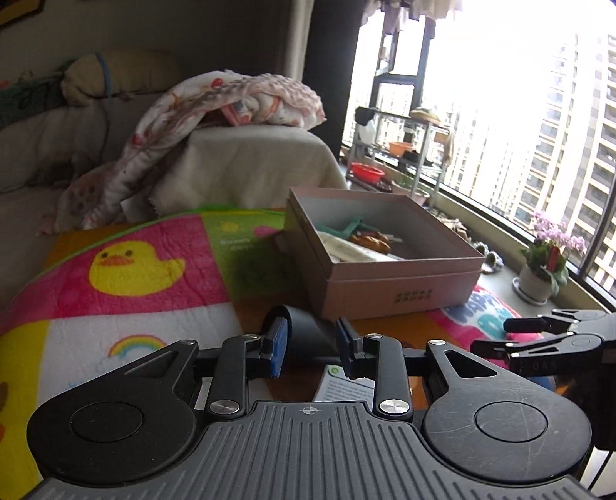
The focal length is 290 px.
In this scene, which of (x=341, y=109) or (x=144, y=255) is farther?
(x=341, y=109)

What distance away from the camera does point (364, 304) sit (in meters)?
0.270

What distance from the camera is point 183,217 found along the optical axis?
1.358 feet

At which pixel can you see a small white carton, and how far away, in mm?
(345,389), 180 mm

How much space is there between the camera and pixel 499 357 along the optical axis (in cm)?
20.6

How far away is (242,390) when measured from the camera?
0.067 m

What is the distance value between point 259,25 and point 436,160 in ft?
6.129

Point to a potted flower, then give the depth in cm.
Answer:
(543, 265), 125.6 cm

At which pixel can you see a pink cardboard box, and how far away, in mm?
(400,287), 270 mm

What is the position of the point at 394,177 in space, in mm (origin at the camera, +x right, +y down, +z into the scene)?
(811, -714, 2543)

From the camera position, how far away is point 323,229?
0.419m

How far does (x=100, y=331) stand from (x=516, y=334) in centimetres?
45.2

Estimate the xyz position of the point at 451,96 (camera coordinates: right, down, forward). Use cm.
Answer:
(130.4, -142.3, 209.1)

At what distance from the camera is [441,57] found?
6.680 ft

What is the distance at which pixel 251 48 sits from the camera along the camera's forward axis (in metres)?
0.850

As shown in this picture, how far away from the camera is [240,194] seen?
0.484 m

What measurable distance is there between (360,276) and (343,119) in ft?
3.272

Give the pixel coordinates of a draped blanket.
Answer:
(216,111)

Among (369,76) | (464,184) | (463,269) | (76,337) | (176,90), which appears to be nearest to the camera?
(76,337)

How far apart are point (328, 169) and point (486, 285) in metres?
1.395

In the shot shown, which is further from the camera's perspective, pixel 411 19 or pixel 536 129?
pixel 536 129
